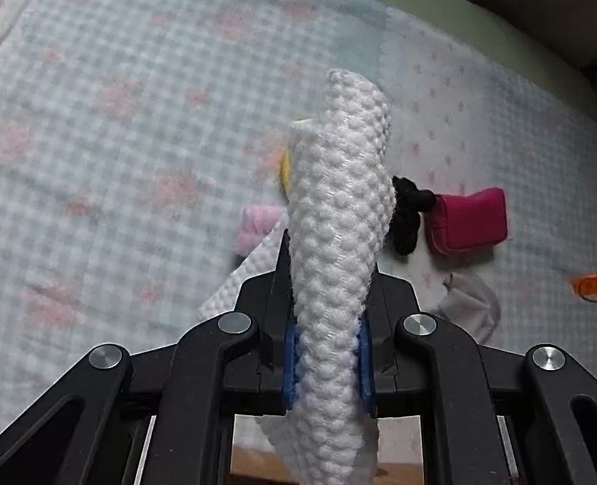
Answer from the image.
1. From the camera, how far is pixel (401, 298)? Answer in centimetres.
9.3 cm
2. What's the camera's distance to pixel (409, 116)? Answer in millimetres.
441 mm
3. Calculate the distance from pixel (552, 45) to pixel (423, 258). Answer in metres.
0.530 m
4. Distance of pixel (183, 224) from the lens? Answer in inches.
13.8 in
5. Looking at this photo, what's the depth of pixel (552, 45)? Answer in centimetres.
60.5 cm
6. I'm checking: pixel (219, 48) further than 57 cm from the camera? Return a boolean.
false
